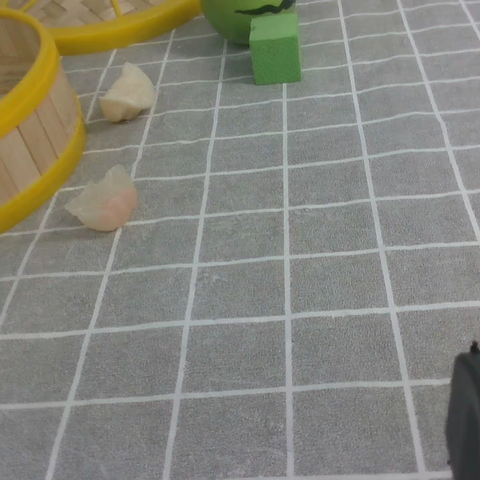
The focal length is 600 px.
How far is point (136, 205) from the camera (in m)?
0.360
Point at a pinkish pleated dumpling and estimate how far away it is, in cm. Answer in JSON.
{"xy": [103, 205], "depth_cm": 34.7}
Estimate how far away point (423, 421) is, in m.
0.237
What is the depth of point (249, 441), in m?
0.244
